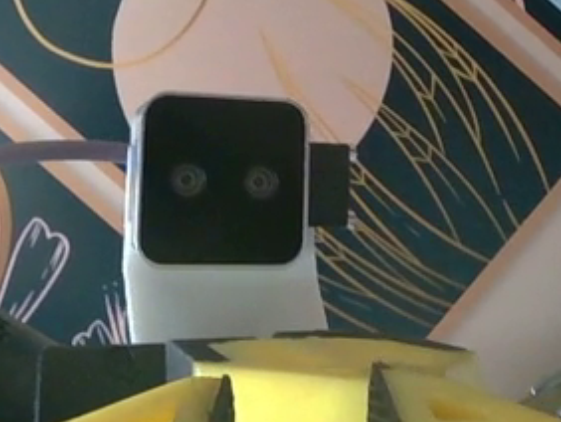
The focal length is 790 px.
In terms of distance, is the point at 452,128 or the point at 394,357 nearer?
the point at 394,357

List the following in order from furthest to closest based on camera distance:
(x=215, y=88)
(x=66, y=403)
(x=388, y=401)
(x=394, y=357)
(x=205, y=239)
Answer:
1. (x=215, y=88)
2. (x=205, y=239)
3. (x=66, y=403)
4. (x=394, y=357)
5. (x=388, y=401)

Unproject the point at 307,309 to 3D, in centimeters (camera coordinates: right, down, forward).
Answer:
(0.7, 2.4, 19.8)

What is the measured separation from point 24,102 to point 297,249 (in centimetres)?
55.6

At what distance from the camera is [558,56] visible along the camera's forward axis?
2.334 feet

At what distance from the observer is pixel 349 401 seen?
11.2 cm

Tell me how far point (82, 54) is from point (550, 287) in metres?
0.473

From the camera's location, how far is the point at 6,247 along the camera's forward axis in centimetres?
70.0

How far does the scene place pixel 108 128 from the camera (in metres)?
0.698

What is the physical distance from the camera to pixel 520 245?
723 millimetres

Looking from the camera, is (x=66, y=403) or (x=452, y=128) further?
(x=452, y=128)

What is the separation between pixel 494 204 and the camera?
2.363 feet

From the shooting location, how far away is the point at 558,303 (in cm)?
72.8

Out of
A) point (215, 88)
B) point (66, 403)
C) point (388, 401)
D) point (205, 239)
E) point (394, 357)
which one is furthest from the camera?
point (215, 88)

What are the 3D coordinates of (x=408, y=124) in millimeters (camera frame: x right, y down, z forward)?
(117, -79, 712)

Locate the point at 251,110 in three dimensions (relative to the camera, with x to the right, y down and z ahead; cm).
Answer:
(-0.7, -2.5, 19.1)

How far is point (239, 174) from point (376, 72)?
53.7 centimetres

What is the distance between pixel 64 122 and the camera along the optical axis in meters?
0.695

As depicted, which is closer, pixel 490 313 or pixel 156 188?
pixel 156 188

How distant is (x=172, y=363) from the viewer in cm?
15.3

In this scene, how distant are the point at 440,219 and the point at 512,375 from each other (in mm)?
155

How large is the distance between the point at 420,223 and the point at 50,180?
334 mm

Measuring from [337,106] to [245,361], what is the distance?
23.27 inches
